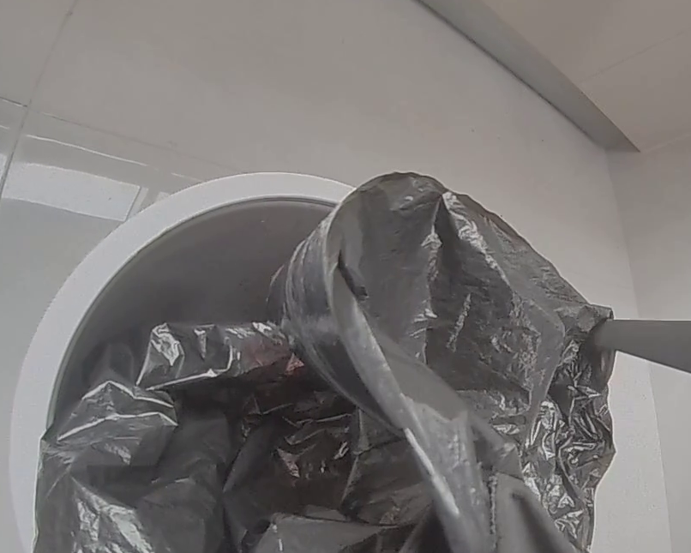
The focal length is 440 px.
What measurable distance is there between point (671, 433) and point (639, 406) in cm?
14.4

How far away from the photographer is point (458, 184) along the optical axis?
67.3cm

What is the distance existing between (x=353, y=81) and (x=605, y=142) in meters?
0.92

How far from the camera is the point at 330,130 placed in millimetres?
549

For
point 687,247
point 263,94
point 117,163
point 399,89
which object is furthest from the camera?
point 687,247

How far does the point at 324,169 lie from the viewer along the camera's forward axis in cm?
53.1

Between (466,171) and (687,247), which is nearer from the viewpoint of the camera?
(466,171)

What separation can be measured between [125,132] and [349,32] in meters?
0.36

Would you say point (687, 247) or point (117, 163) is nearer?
point (117, 163)

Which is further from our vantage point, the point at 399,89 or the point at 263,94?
the point at 399,89

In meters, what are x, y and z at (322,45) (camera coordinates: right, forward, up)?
(-0.043, 0.569, 0.309)

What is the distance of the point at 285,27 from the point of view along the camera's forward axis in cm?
53.8

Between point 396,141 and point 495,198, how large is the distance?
0.750 feet

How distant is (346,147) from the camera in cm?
55.5

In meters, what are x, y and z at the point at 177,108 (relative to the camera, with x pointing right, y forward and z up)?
(-0.176, 0.437, 0.163)

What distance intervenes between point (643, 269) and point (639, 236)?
9.7 centimetres

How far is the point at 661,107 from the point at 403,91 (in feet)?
2.34

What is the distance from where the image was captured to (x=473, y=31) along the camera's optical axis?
78.6cm

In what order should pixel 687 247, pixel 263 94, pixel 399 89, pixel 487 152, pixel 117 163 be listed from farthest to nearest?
pixel 687 247 > pixel 487 152 > pixel 399 89 > pixel 263 94 > pixel 117 163

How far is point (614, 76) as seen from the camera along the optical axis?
0.78 metres

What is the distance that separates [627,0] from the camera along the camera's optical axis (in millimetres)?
587

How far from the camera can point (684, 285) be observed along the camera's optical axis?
0.91 meters

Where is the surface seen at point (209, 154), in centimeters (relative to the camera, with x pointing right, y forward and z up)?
(-14.1, 45.0, 12.0)
